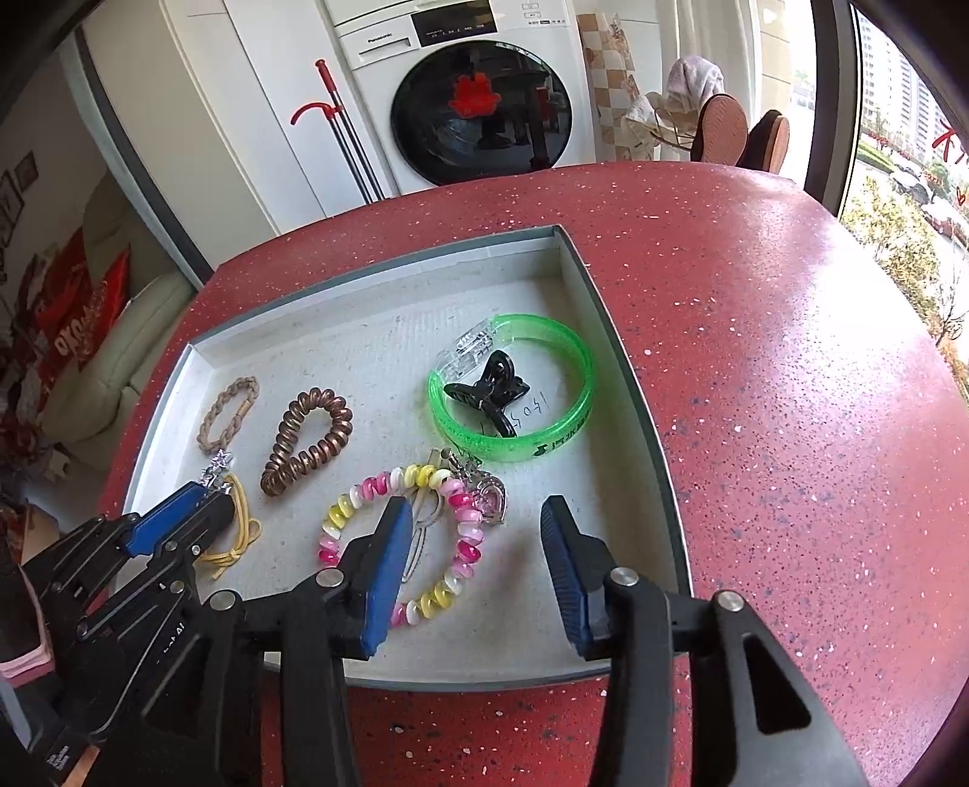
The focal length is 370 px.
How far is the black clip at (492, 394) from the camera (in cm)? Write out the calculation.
Actual size ≈ 2.2 cm
Endpoints: (480, 411), (513, 367)
Apparent size = √((513 - 480)² + (411 - 367)²) = 55 px
Distance from the camera = focal length × actual size / apparent size = 370 × 2.2 / 55 = 14.8 cm
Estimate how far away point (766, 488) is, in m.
0.121
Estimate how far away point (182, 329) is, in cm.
33.8
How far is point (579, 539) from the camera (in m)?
0.092
